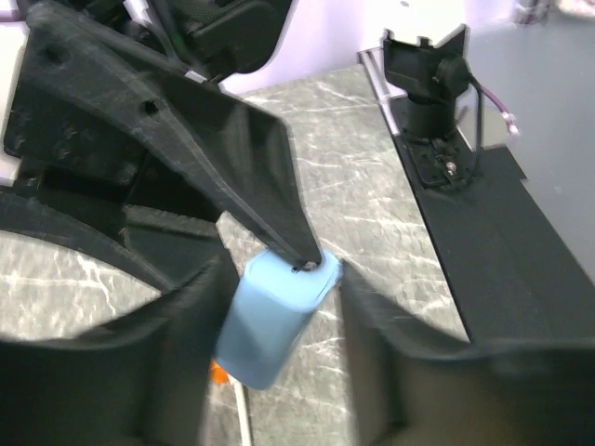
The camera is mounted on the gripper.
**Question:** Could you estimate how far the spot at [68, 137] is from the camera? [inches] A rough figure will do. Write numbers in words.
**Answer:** Six inches.

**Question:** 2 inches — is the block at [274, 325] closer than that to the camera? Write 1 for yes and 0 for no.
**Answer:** 0

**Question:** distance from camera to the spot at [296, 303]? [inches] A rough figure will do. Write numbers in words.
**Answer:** Five inches.

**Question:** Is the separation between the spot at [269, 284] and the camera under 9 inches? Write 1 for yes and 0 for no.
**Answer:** 1

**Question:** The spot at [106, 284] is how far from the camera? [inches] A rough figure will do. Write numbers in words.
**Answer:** Eighteen inches.

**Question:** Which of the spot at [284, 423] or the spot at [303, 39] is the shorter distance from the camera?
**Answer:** The spot at [284, 423].

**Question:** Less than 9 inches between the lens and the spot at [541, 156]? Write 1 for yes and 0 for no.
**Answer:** 0

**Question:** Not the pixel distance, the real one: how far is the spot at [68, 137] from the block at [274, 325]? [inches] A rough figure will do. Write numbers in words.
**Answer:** Four inches.

